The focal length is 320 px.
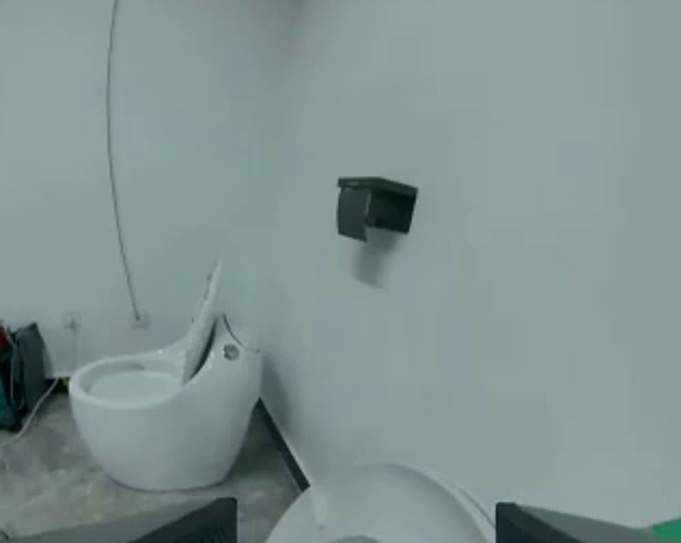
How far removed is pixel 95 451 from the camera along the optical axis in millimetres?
860

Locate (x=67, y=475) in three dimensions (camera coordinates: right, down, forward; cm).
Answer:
(-107.8, 72.0, 88.2)

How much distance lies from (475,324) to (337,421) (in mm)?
573

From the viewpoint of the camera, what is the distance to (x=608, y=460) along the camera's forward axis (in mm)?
308

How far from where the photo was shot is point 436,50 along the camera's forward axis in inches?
27.54

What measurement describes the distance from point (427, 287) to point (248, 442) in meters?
1.162

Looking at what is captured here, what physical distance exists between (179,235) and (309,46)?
106.2 cm

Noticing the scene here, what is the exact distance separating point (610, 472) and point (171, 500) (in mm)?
1283

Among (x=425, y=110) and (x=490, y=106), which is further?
(x=425, y=110)

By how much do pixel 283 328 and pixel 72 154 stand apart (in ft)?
4.318

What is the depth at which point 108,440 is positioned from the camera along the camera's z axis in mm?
832

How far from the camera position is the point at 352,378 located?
2.834ft

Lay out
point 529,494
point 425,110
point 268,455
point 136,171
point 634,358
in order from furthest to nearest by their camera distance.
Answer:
point 136,171
point 268,455
point 425,110
point 529,494
point 634,358

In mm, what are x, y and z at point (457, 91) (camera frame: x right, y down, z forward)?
(235, -381, 636)

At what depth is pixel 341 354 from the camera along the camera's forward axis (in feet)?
3.035

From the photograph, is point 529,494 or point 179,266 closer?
point 529,494

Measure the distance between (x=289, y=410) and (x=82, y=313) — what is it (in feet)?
3.884

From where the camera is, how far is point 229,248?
65.97 inches

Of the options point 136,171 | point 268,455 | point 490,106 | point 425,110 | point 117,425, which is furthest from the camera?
point 136,171

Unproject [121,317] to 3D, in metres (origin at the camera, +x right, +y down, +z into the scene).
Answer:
(-1.133, 0.196, 1.504)

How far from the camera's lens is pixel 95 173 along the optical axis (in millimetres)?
1368

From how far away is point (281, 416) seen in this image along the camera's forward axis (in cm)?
131.9

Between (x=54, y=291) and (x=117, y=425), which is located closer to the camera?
(x=117, y=425)
